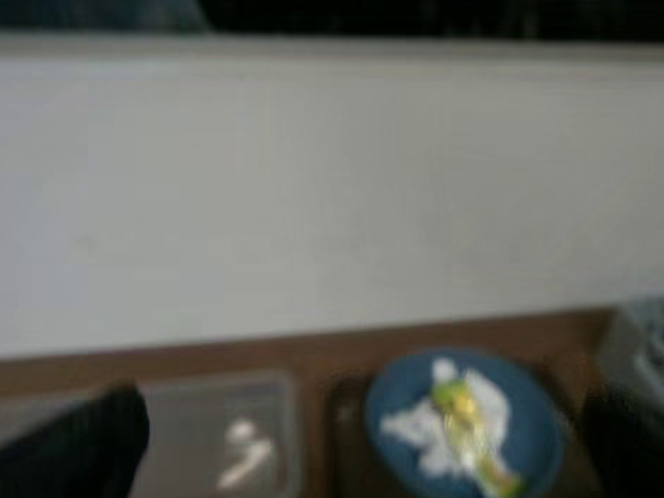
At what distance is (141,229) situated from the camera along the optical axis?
1.807ft

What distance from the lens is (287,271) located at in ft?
1.972

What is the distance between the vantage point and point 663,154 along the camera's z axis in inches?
22.81

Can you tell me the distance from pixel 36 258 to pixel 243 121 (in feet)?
0.954

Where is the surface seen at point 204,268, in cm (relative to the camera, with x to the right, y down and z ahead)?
(-15.7, 2.4, 58.5)

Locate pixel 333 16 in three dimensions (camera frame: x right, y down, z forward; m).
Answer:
(0.002, -0.244, 0.482)

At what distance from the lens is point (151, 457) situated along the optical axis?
0.502m

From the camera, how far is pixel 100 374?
1.999 ft

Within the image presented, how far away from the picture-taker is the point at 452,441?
45.3cm

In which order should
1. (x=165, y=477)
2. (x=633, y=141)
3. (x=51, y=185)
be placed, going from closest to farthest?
(x=165, y=477)
(x=51, y=185)
(x=633, y=141)

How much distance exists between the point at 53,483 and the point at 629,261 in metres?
0.767

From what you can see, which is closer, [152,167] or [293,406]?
[152,167]

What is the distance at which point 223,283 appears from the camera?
0.600 metres

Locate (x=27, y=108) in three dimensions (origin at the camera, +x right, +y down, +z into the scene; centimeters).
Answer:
(-30.0, -13.9, 47.5)

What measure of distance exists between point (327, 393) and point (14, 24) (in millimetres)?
507

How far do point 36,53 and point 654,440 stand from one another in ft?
1.813

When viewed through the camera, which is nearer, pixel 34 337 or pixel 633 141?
pixel 633 141

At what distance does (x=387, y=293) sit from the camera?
638mm

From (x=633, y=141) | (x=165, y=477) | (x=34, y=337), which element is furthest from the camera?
(x=34, y=337)

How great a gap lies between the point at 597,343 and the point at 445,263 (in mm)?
260

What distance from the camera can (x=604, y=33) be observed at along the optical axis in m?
0.516

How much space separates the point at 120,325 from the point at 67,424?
1.916 feet
